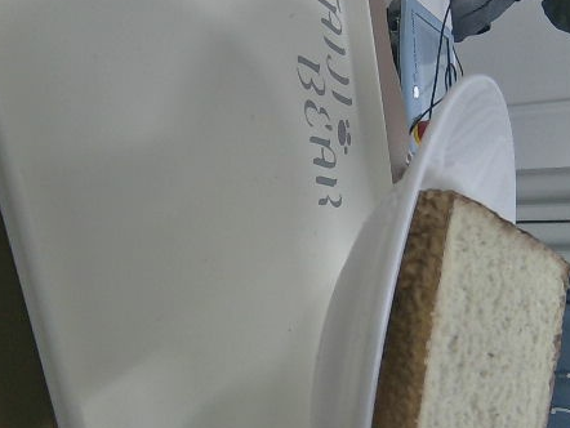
What's the range from the camera to the tray at (143, 157)? [millimeters] Roughly is fine. Reply in plain English.
The tray at (143, 157) sits 199 millimeters from the camera.

Camera distance of the plate at (454, 157)? [millimeters] Roughly is fine. Reply in plain English.
The plate at (454, 157) appears at a camera distance of 199 millimeters.

how far apart the tray at (143, 157) and the plate at (454, 157)
[millimeters] Roughly is fine. Reply in plain English.
The distance of the tray at (143, 157) from the plate at (454, 157) is about 103 millimeters.

What's the range from the camera to point (223, 124)? [millimeters] Roughly is fine. Reply in plain English.
Point (223, 124) has a depth from the camera of 240 millimeters.

How far does point (223, 124) sit from point (187, 121)? [millimeters] Roughly is fine. Reply in plain English.
The real-world distance between point (187, 121) and point (223, 124) is approximately 23 millimeters.

what is distance of point (464, 378) to the camera
[millimeters] Roughly is fine. Reply in plain English.
Point (464, 378) is at a depth of 158 millimeters.

How much deeper does point (108, 13) sit in the image than point (25, 66)? [millimeters] Roughly is fine. Reply in plain English.
Subtracting the depth of point (25, 66) from that of point (108, 13) gives 27 millimeters.

